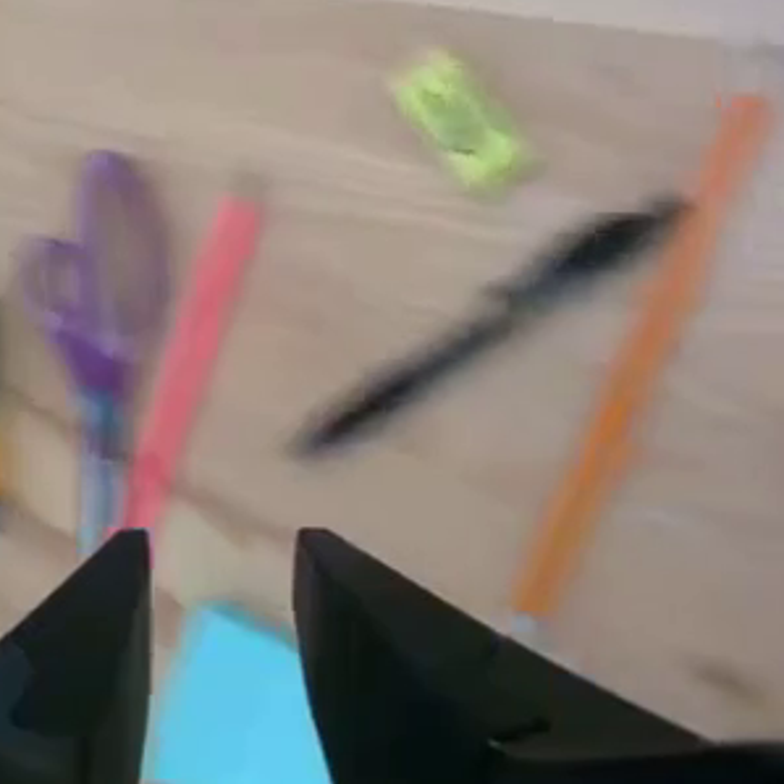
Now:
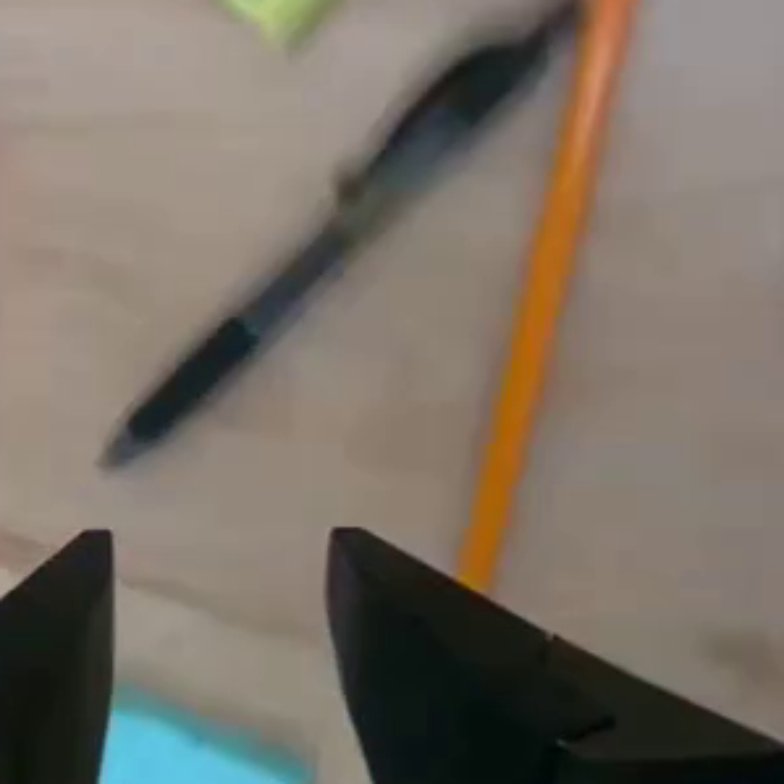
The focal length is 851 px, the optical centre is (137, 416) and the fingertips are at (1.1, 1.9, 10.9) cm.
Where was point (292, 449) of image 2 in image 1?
[428, 472]
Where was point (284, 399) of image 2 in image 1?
[430, 436]
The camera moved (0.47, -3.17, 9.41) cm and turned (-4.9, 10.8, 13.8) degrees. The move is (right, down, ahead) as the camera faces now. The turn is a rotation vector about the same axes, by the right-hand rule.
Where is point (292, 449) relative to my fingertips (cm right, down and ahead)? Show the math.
Match in image 1: (428, 472)
Lens distortion: small
Corrected for the turn = (428, 472) rotated by (4.9, -10.8, -13.8) degrees = (255, 350)
Shift in y = 350 - 449 = -99 px
Pixels from centre = 350 - 416 = -66 px
Depth = (focal length × move down - pixels from centre × move ahead) / shift = (851 × (-3.17) - (-66) × 9.41) / (-99) = (-2697.67 - (-621.06)) / (-99) = -2076.61 / (-99) = 21.0 cm
Right of the camera = (x - centre x) × depth / focal length = (292 - 137) × 21.0 / 851 = 3.8 cm
Down from the camera = (y - centre y) × depth / focal length = (449 - 416) × 21.0 / 851 = 0.8 cm
From the fingertips = (right, down, depth) - fingertips = (3.8, 0.8, 21.0) - (1.1, 1.9, 10.9) = (2.7, -1.1, 10.1) cm
Is that point where the fingertips would close? no
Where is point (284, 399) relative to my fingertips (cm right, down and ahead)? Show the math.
Match in image 1: (430, 436)
Lens distortion: small
Corrected for the turn = (430, 436) rotated by (4.9, -10.8, -13.8) degrees = (250, 315)
Shift in y = 315 - 399 = -84 px
Pixels from centre = 315 - 416 = -101 px
Depth = (focal length × move down - pixels from centre × move ahead) / shift = (851 × (-3.17) - (-101) × 9.41) / (-84) = (-2697.67 - (-950.41)) / (-84) = -1747.26 / (-84) = 20.8 cm
Right of the camera = (x - centre x) × depth / focal length = (284 - 137) × 20.8 / 851 = 3.6 cm
Down from the camera = (y - centre y) × depth / focal length = (399 - 416) × 20.8 / 851 = -0.4 cm
From the fingertips = (right, down, depth) - fingertips = (3.6, -0.4, 20.8) - (1.1, 1.9, 10.9) = (2.5, -2.3, 9.9) cm
Is that point where the fingertips would close? no
